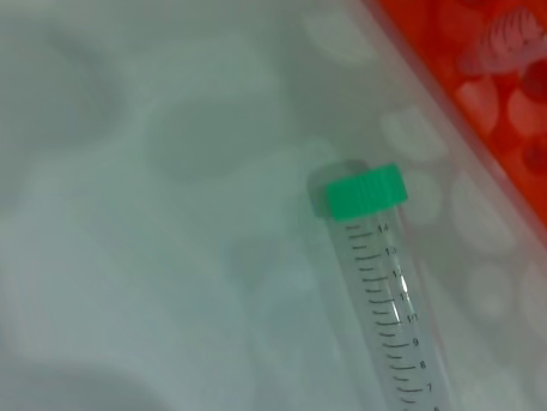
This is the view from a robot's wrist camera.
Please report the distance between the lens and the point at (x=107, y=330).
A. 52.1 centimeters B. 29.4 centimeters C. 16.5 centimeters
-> C.
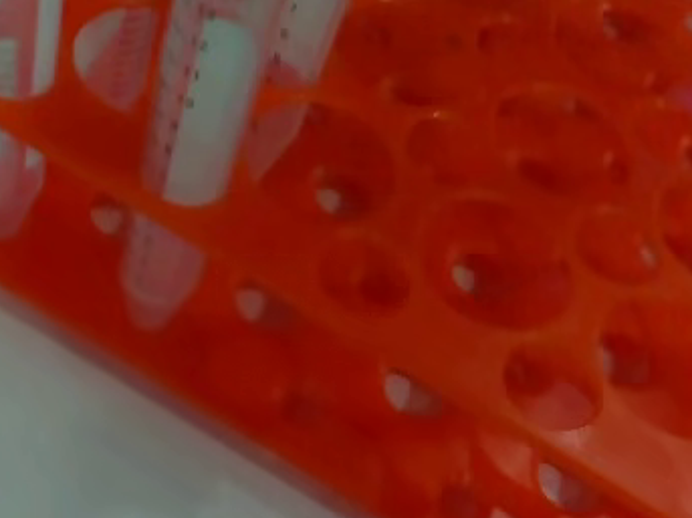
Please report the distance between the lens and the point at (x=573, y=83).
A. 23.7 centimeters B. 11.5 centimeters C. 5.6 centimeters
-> A.
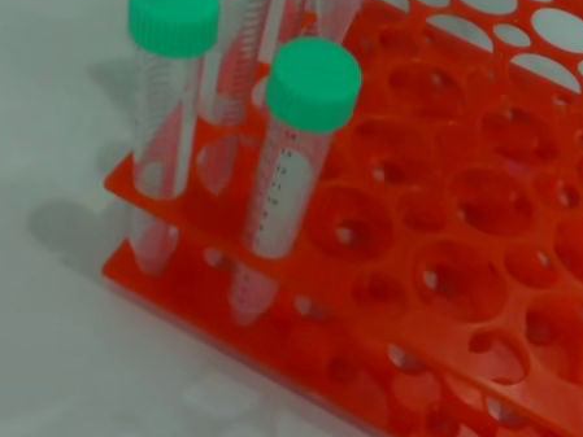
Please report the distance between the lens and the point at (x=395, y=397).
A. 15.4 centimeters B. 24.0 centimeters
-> B.
